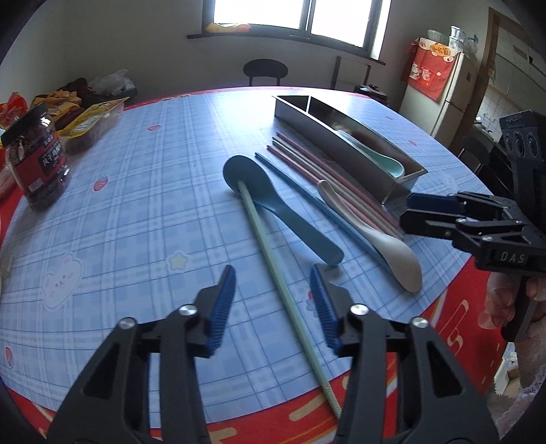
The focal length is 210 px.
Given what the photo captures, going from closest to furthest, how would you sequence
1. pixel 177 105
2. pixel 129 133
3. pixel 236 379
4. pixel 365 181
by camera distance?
pixel 236 379 < pixel 365 181 < pixel 129 133 < pixel 177 105

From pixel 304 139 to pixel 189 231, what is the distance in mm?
232

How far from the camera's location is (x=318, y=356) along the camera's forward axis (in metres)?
0.119

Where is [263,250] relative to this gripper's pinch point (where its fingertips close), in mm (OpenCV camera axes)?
(-7, -10, 38)

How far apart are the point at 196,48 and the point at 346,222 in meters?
1.243

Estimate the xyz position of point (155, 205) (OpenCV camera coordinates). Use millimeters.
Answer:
(-121, -14, 192)

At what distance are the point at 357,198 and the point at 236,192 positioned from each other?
0.134 metres

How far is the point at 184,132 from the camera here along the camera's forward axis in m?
0.301

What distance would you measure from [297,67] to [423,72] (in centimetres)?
116.7

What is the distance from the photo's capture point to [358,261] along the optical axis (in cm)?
17.4

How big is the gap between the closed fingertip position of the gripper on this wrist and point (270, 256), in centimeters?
3.3

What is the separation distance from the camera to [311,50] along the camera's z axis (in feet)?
3.497

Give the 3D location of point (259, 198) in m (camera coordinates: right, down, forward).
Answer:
(-0.013, -0.020, 0.200)

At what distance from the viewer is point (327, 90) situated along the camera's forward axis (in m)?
0.609

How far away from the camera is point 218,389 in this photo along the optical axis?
0.319ft

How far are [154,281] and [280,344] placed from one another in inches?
4.14

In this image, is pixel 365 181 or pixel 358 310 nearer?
pixel 358 310

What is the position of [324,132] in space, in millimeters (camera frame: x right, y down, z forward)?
(72, -122, 271)

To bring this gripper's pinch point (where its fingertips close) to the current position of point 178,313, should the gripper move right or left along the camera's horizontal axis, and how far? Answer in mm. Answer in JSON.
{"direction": "left", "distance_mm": 38}

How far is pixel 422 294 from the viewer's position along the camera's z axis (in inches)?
6.01

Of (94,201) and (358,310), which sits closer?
(358,310)

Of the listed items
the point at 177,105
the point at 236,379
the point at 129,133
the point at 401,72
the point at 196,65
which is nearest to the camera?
the point at 236,379

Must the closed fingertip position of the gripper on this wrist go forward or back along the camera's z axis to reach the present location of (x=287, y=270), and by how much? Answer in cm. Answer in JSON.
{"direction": "forward", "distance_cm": 3.2}

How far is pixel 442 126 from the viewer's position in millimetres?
1235

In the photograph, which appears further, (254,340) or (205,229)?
(205,229)

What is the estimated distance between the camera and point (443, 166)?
35.6cm

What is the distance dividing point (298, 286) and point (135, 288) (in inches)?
5.10
